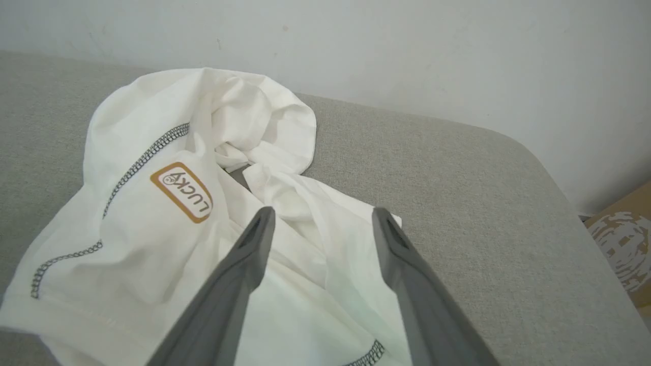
How far does the surface at 515,99 lie from the point of view of this shot?
47 centimeters
How far back from the lens is the garment at 193,203?
15 centimeters
camera distance: the surface at 370,57 less than the surface at 186,112?
no
I'm trying to figure out if the surface at 475,81 or the surface at 581,174 is closer to the camera. Which?
the surface at 475,81
